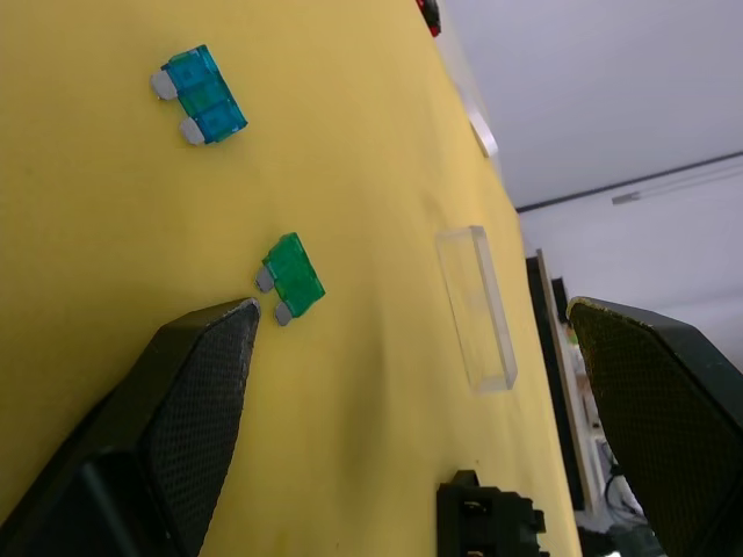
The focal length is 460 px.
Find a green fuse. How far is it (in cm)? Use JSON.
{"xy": [291, 276], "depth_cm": 11.2}
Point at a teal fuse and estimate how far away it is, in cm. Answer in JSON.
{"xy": [200, 94], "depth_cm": 9.7}
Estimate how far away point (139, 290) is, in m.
0.075
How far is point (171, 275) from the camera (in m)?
0.082
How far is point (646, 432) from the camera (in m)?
0.070
